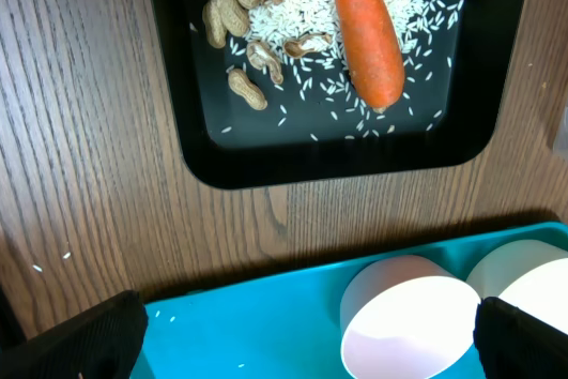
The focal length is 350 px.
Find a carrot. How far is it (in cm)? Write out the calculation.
Position in the image: (370, 41)
Opposite edges: (347, 53), (397, 44)
Span in the image = sqrt((397 - 347)^2 + (53 - 44)^2) = 51 px
Real span ≈ 2.8 cm
Distance = focal length * real span / span in the image = 350 * 2.8 / 51 = 19.2 cm
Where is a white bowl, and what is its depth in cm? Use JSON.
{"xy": [547, 281], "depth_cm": 28.0}
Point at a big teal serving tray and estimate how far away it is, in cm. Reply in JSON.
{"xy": [254, 329], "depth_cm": 30.1}
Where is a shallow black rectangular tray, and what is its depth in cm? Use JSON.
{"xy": [271, 154], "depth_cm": 22.9}
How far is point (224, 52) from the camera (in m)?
0.199
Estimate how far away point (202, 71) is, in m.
0.201
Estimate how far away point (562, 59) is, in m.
0.247
